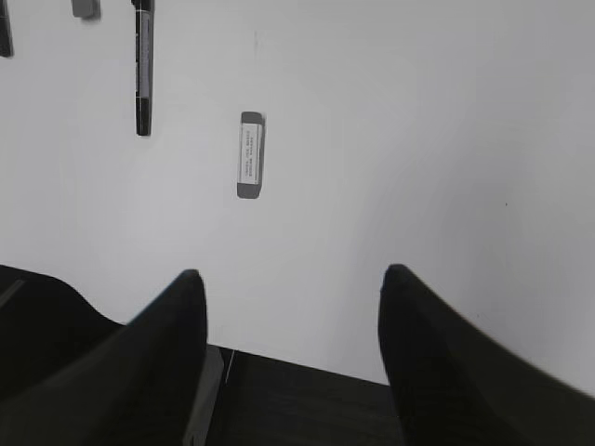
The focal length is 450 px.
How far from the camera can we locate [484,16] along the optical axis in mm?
342

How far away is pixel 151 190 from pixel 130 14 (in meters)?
0.13

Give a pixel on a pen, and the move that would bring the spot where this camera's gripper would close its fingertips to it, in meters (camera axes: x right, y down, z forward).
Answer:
[144, 65], offset (-0.113, -0.129, 0.218)

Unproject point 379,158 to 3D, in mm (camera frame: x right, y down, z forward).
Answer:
(62, -37, 349)

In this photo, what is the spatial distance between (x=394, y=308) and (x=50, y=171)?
32.9 cm

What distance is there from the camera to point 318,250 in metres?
0.35

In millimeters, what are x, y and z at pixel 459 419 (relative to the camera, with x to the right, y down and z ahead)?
(25, 33, 71)

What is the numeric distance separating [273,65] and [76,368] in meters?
0.30

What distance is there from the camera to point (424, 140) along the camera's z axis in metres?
0.35

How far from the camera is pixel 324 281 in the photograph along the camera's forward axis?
35.5cm

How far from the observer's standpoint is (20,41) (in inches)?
13.65

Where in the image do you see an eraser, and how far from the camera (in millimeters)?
(249, 154), 340 millimeters

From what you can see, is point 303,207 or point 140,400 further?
point 303,207

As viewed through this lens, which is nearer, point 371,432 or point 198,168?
point 198,168

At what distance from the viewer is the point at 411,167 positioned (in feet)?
1.15

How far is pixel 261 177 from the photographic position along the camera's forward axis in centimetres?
35.1

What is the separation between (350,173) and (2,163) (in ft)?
0.88

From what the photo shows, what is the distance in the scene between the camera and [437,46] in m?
0.34

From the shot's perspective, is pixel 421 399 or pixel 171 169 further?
pixel 171 169
